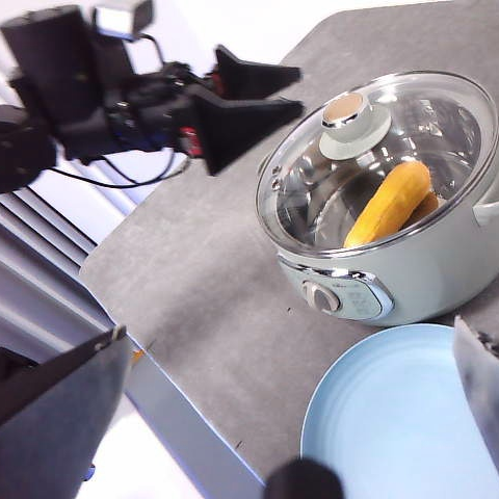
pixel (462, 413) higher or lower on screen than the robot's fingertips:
lower
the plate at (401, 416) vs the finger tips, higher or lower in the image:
lower
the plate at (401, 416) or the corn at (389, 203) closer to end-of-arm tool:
the plate
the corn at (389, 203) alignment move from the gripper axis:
3.7 inches to the right; 2.2 inches down
